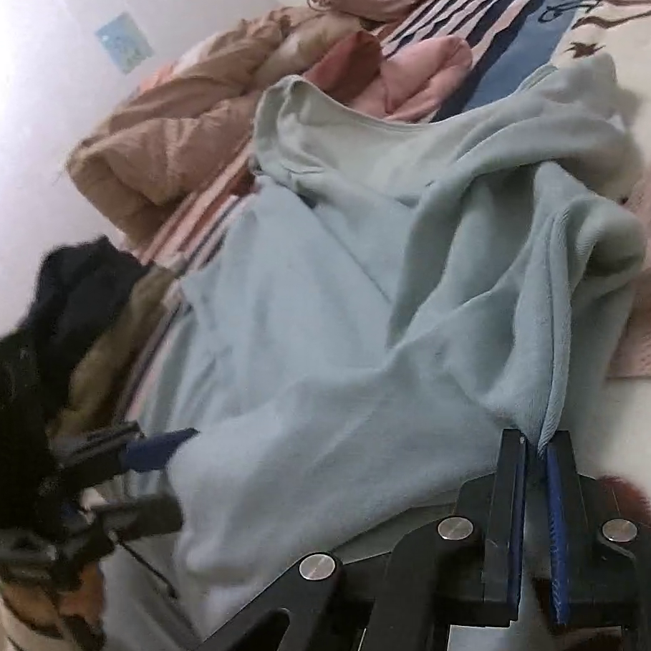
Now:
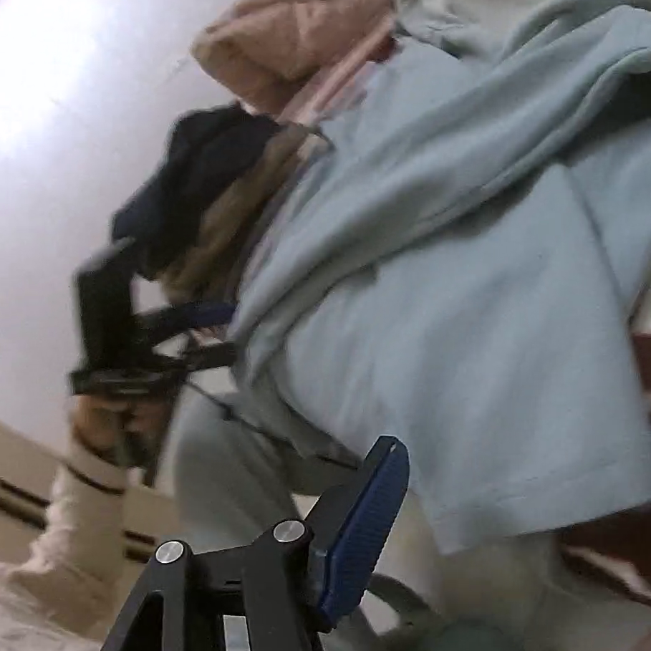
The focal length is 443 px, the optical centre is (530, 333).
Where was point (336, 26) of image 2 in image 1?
[204, 147]
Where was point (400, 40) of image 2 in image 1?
[259, 177]
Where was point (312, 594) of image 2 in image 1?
on the gripper
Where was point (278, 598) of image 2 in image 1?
on the gripper
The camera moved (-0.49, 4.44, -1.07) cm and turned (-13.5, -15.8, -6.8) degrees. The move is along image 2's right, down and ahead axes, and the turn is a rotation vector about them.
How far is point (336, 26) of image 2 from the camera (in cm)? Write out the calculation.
In image 1: (204, 147)
Lens distortion: too large to triangulate
Estimated depth ~ 67.5 cm
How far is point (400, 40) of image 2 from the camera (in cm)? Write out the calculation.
In image 1: (259, 177)
Lens distortion: too large to triangulate
Estimated depth ~ 38.5 cm
